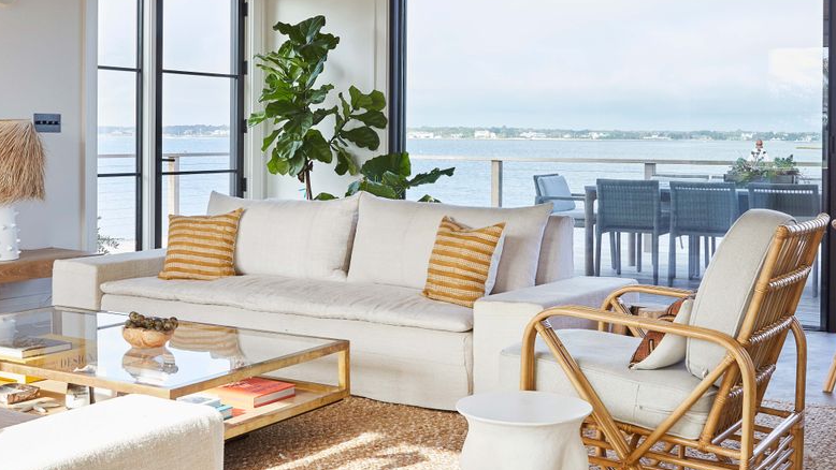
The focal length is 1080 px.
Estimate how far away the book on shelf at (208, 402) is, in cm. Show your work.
Edges: (182, 396), (232, 418)
Real size ≈ 17.4 cm
Size in the image = sqrt((232 - 182)^2 + (418 - 396)^2) = 55 px
Depth = focal length * real size / size in the image = 1080 * 17.4 / 55 = 341.7 cm
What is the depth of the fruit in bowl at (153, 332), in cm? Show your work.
Edges: (123, 325), (174, 332)
Real size ≈ 18.0 cm
Size in the image = sqrt((174 - 123)^2 + (332 - 325)^2) = 51 px
Depth = focal length * real size / size in the image = 1080 * 18.0 / 51 = 381.2 cm
